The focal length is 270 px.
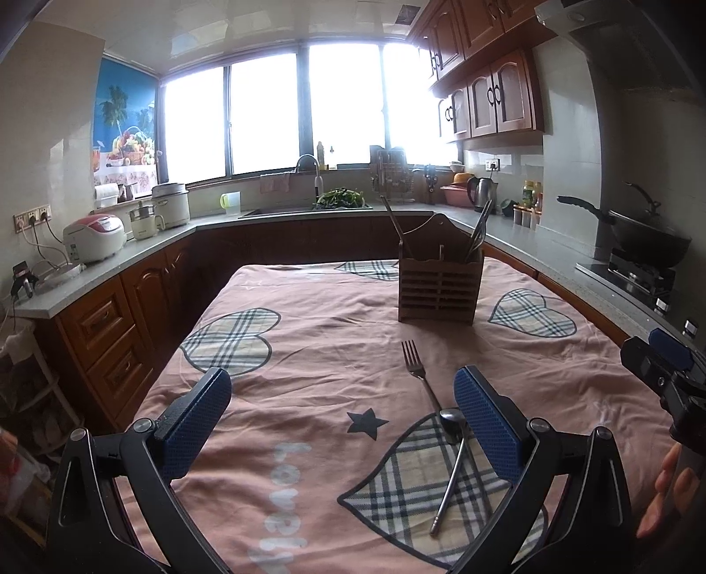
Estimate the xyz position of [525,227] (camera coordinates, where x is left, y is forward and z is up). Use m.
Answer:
(-0.907, 1.084, 0.306)

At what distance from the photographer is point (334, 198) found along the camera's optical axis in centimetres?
169.2

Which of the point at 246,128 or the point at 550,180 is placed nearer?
the point at 550,180

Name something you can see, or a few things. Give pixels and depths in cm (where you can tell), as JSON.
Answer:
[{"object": "metal fork", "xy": [415, 366], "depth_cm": 36.3}, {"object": "pink tablecloth", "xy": [318, 353], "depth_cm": 39.9}, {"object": "wooden utensil holder", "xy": [439, 287], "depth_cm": 44.4}, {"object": "sink", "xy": [309, 209]}, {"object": "spoon", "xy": [451, 419], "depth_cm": 25.8}, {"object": "wok", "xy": [640, 234]}]

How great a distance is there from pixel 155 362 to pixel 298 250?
1.00 m

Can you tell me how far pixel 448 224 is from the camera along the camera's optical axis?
461 mm

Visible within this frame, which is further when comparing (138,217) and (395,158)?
(395,158)

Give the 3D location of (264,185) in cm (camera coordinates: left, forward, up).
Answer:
(56.6, 190.5, 79.1)

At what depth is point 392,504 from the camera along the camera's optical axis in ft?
0.60

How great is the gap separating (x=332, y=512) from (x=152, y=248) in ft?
4.31

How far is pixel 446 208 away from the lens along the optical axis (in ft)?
5.24

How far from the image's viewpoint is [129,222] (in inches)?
49.56

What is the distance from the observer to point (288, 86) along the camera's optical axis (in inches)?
70.57

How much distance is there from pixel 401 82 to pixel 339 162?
0.94 meters

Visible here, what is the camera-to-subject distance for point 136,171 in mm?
1590

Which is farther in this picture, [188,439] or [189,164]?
[189,164]

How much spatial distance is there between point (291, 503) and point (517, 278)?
0.70 metres

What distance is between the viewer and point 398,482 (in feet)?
0.67
